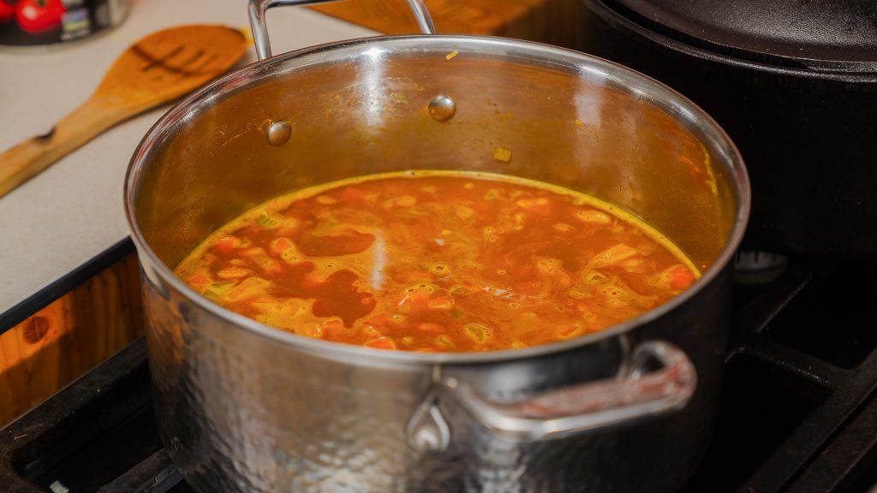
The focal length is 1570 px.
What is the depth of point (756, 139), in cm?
75.9
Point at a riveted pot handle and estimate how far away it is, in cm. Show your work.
Position in the image: (590, 399)
Edges: (476, 418), (695, 377)
Apparent size = sqrt((695 - 476)**2 + (418 - 377)**2) = 223 px
Real size ~ 7.8 cm
Depth = focal length * real size / apparent size = 1570 * 7.8 / 223 = 54.9 cm
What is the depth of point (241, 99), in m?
0.763
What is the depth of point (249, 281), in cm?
77.6
